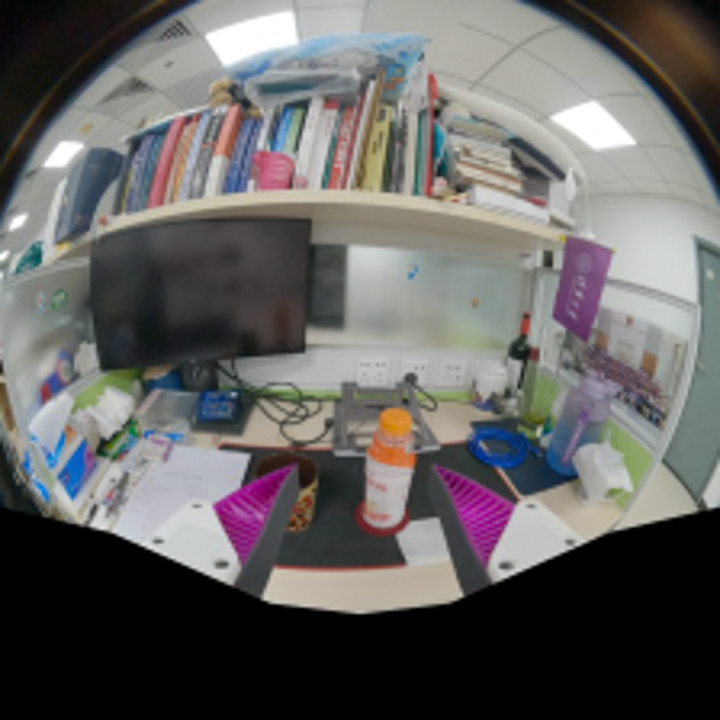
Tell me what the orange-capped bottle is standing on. The orange-capped bottle is standing on a round red coaster on a dark mat.
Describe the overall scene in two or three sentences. This is a wide fisheye view of a cluttered office cubicle, with a shelf full of books above a desk and a dark screen. Various everyday items and cables are spread over the desktop. Two purple-ribbed gripper fingers reach in from the bottom of the view.
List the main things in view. In view are books, a monitor, an orange-capped bottle, a patterned dark cup, a pink container, a coil of blue cable, a laptop-stand-like grey frame, a purple pennant, a bluish-purple water bottle, tissues, papers and power sockets.
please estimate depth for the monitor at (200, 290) Roughly 52.5 cm.
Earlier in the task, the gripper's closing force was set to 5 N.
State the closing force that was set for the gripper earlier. 5 N
